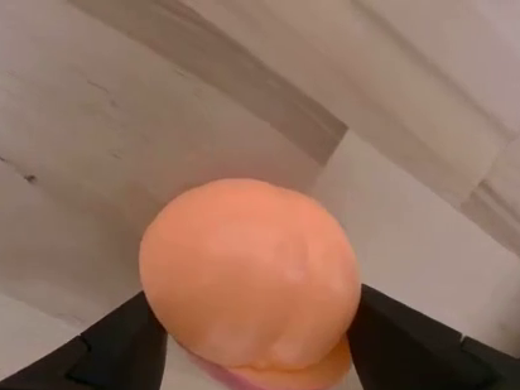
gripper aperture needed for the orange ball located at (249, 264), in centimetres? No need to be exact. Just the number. 6
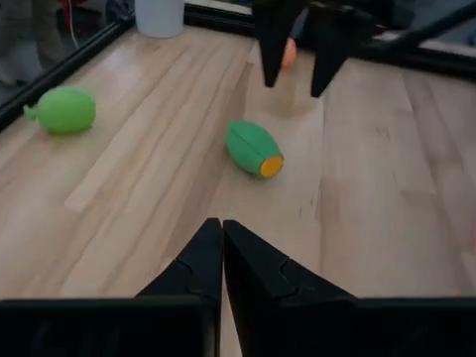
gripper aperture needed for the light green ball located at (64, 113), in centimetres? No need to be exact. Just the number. 6
